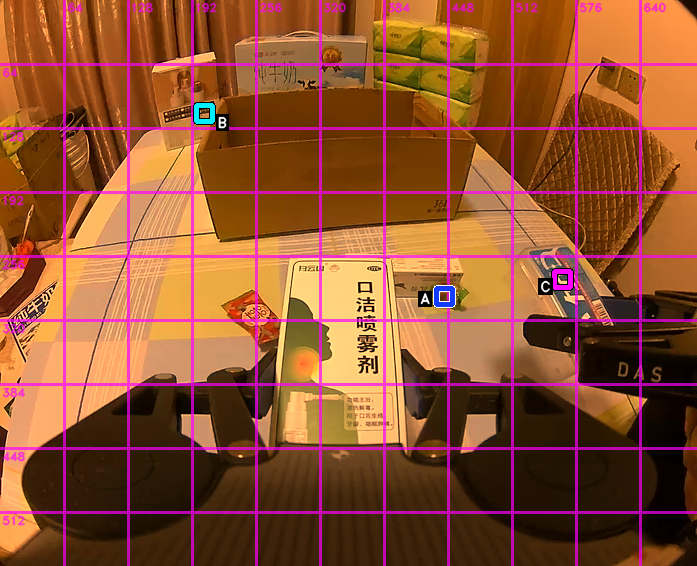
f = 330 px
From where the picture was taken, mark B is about 56.2 cm away.
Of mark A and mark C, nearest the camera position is mark C.
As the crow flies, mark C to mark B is 66.3 cm.
